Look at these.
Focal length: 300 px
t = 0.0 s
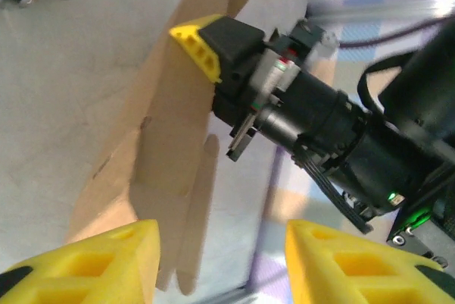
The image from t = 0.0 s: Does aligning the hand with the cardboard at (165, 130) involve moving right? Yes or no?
no
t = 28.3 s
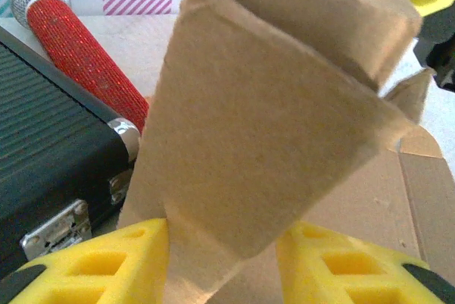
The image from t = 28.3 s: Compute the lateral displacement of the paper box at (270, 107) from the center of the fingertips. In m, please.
right 0.009 metres
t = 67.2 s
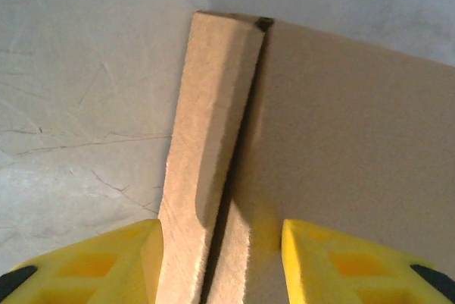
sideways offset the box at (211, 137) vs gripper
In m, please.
left 0.004 metres
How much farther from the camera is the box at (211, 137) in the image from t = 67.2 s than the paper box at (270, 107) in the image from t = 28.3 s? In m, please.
0.037 metres
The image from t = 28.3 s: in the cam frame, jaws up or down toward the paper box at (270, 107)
up
